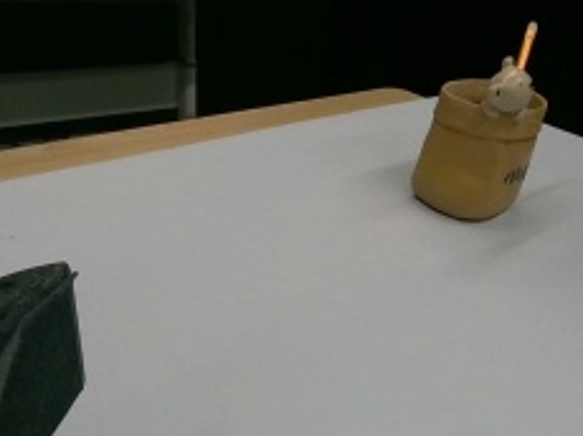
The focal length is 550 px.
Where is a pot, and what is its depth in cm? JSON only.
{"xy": [477, 155], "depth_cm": 35.9}
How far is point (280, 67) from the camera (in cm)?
223.4
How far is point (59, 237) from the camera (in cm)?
31.7
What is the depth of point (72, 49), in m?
1.589
